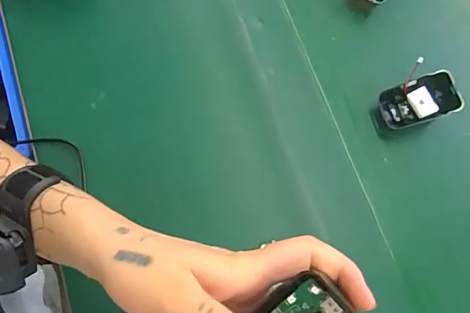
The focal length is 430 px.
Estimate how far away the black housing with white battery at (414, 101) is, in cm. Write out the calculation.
Opposite edges: (377, 116), (455, 87)
Actual span ~ 8.3 cm
Span in the image = sqrt((455 - 377)**2 + (116 - 87)**2) = 83 px
Distance from the camera = focal length * actual span / span in the image = 430 * 8.3 / 83 = 43.0 cm
